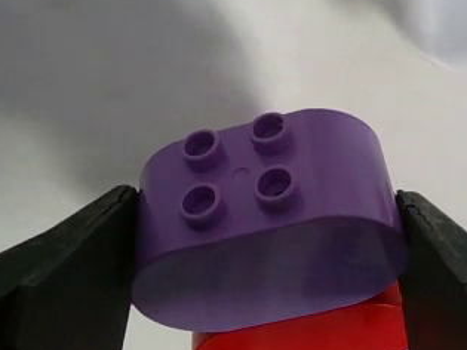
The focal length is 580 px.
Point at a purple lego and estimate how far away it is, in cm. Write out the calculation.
Location: (269, 220)
Opposite edges: (138, 246), (391, 191)
Size in the image = √((391 - 138)² + (246 - 191)²) = 259 px
Real size ≈ 5.6 cm
Distance = focal length · real size / size in the image = 580 · 5.6 / 259 = 12.5 cm
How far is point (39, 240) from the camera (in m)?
0.104
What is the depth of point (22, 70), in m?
0.168
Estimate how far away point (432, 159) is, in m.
0.275
